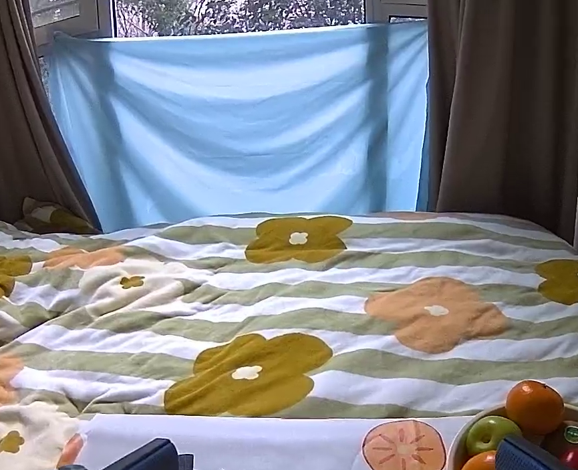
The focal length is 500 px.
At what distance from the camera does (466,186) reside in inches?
60.74

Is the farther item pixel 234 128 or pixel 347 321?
pixel 234 128

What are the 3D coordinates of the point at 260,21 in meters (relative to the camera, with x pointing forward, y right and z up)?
(1.564, -0.105, 0.721)

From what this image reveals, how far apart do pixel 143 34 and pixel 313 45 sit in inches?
22.80

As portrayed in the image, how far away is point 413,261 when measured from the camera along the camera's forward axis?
1.178 metres

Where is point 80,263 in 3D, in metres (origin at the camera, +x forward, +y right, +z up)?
(1.237, -0.550, -0.057)

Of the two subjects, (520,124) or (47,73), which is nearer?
(520,124)

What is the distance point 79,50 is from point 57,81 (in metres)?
0.143

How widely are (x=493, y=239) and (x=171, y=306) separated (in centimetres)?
84.9

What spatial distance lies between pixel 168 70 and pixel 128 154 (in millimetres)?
327

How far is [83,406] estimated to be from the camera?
818 millimetres

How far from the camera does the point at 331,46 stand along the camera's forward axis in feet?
5.131

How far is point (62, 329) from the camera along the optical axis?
1.042m

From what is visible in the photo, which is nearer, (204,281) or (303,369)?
(303,369)

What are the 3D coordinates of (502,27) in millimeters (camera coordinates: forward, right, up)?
(1301, 606, 645)

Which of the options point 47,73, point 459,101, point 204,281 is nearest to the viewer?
point 204,281

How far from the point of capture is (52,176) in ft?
5.440

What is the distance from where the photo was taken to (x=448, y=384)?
0.788m

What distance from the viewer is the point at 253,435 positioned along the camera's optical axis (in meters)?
0.477

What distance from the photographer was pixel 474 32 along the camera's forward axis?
1.324m

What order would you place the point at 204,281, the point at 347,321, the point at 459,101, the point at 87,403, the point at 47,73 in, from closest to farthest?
the point at 87,403 < the point at 347,321 < the point at 204,281 < the point at 459,101 < the point at 47,73

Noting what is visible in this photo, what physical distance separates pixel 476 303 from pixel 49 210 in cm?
145.6

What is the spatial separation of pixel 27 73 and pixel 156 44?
0.450 metres
